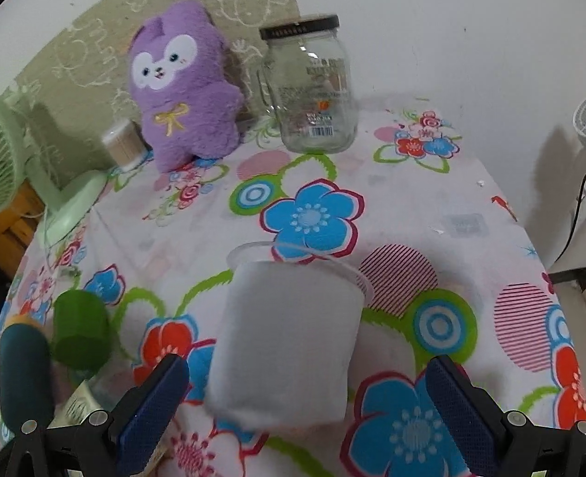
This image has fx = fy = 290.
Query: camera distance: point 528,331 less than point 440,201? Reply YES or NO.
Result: YES
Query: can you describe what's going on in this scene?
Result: a pale, translucent cup-like container sits upside down near the middle of a flower-patterned table, with dark gripper tips in the foreground. a purple plush toy and a clear jar with a dark lid stand toward the back, next to a plain wall. on the left there's part of a light green fan and a few other items, including a green one.
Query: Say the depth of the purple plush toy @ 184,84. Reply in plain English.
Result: The scene depth at the purple plush toy @ 184,84 is 268 mm.
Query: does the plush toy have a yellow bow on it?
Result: yes, there's a small yellow bow on its front.
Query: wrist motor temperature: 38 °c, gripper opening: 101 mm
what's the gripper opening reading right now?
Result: the gripper opening reads 101 mm.
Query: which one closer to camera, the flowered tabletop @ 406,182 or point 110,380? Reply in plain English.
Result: Between the flowered tabletop @ 406,182 and point 110,380, the lens is nearest to point 110,380.
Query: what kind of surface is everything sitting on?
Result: a table with a colorful floral cover
